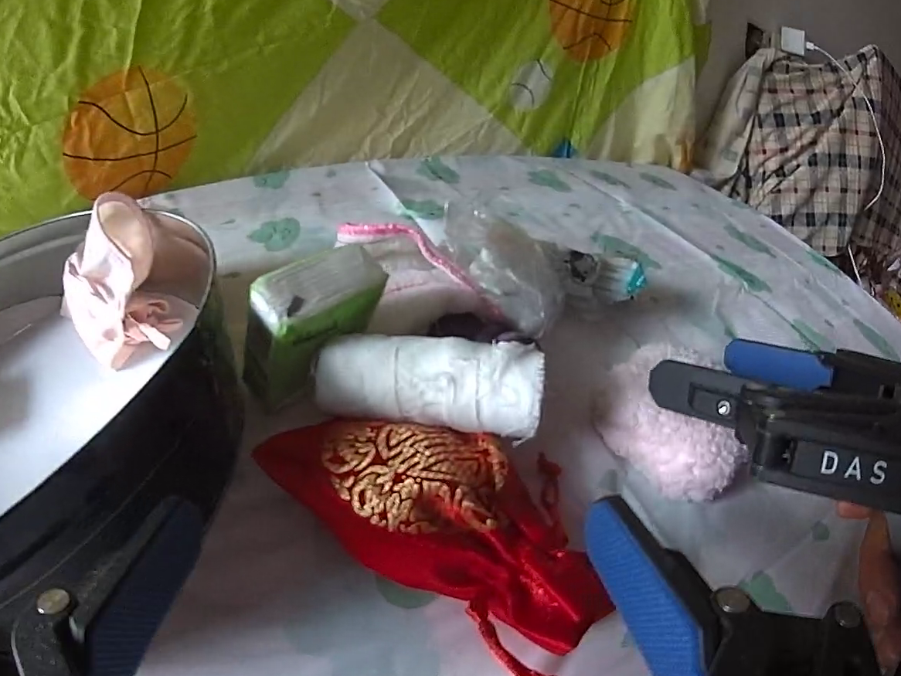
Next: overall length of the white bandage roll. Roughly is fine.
3 in
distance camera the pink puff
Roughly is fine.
6 in
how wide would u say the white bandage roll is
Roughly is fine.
1 in
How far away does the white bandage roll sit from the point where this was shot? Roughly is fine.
6 in
